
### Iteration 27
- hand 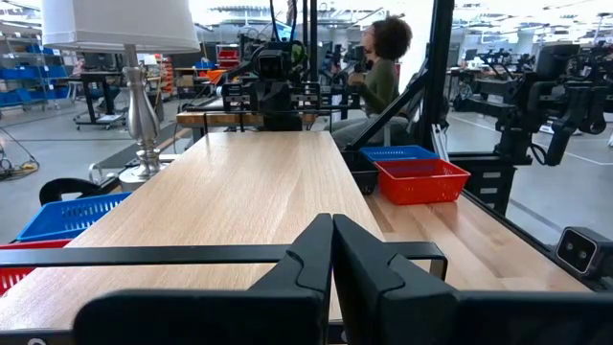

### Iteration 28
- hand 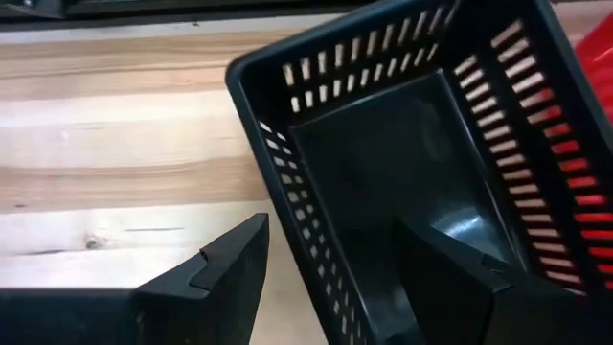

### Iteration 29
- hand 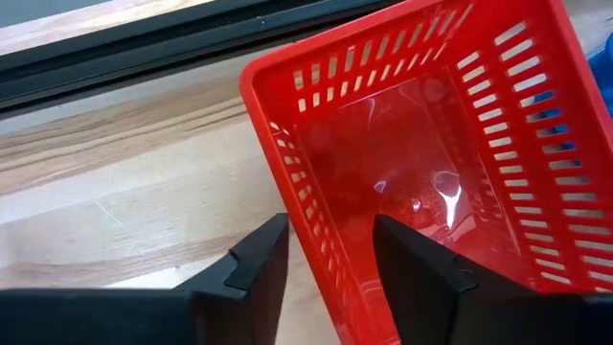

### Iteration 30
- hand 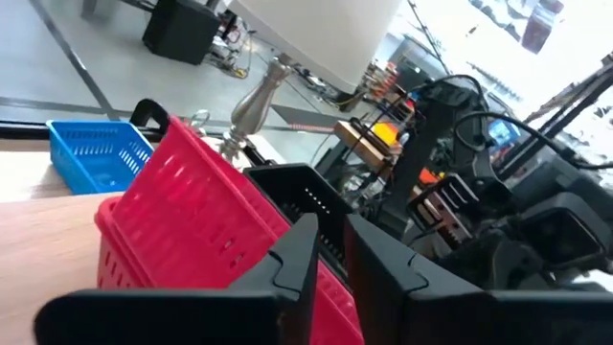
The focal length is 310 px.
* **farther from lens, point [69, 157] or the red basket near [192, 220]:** Point [69, 157]
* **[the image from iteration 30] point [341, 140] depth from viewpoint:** 171.9 cm
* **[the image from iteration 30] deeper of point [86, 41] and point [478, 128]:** Point [86, 41]
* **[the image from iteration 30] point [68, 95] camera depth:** 186.9 cm
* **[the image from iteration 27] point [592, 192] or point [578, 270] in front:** Point [578, 270]
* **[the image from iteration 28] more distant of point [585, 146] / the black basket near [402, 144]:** The black basket near [402, 144]
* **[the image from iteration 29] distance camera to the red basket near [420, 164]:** 15.9 cm
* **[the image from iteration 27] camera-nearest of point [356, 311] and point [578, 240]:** Point [356, 311]
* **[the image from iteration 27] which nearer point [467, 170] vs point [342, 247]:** Point [342, 247]
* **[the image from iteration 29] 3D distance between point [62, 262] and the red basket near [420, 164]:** 18.8 cm
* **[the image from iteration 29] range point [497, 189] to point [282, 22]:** 13.6 cm
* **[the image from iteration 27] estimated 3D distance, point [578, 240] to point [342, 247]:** 46.4 cm
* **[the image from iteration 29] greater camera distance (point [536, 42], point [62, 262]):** Point [62, 262]
